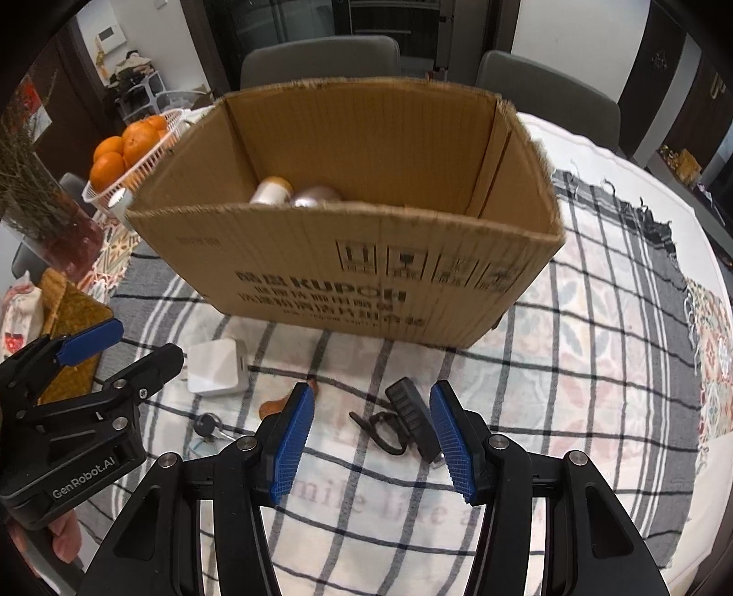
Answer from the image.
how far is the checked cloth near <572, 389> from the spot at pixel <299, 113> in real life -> approx. 34.2cm
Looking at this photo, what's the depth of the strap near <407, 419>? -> approx. 18.7cm
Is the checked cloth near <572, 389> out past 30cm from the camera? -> no
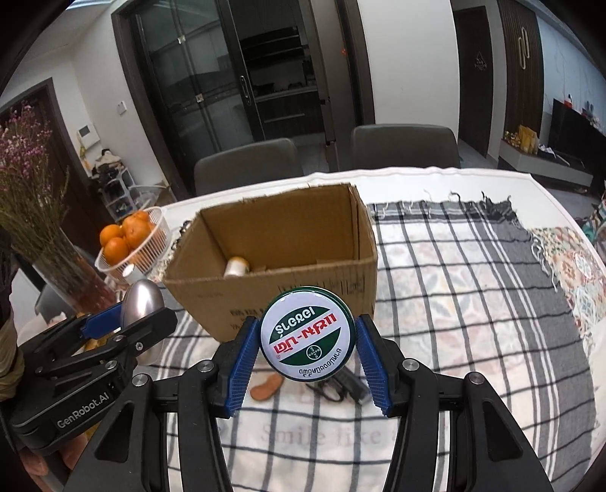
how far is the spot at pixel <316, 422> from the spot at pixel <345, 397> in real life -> approx. 4.9cm
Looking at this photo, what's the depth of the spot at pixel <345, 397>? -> approx. 24.9cm
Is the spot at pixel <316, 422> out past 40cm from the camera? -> no
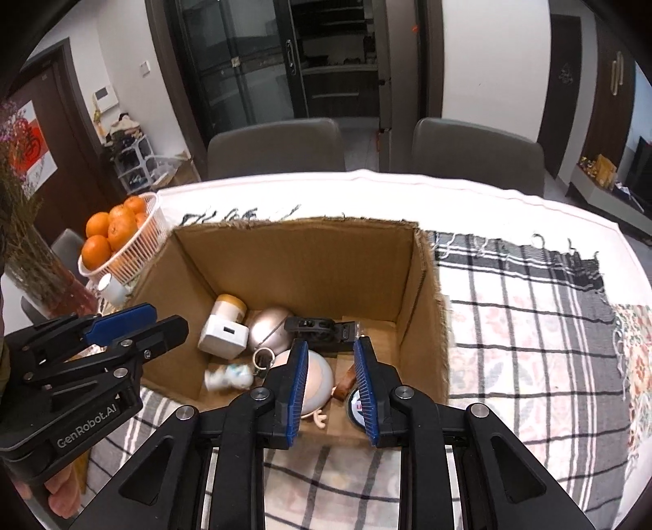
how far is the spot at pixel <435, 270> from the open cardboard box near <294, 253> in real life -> approx. 12.0cm
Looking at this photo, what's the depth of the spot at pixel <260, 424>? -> approx. 6.8cm
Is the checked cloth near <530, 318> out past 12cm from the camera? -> yes
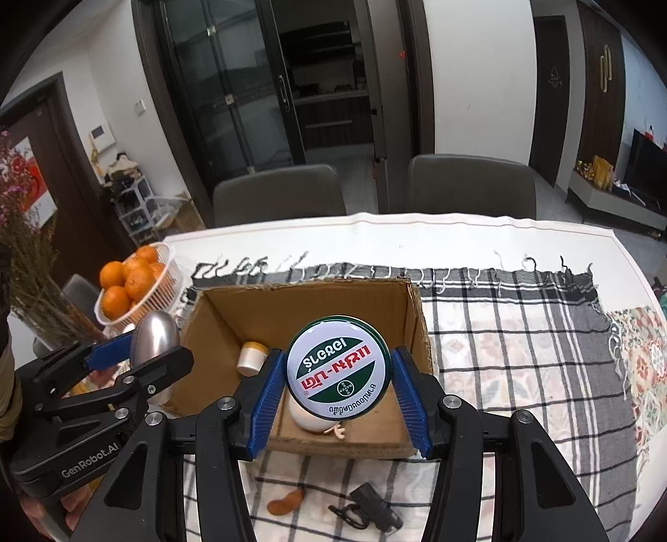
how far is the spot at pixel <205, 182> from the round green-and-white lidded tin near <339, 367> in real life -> approx. 187.9cm
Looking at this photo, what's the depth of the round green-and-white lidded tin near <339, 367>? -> approx. 10.7cm
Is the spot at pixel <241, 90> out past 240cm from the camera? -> no
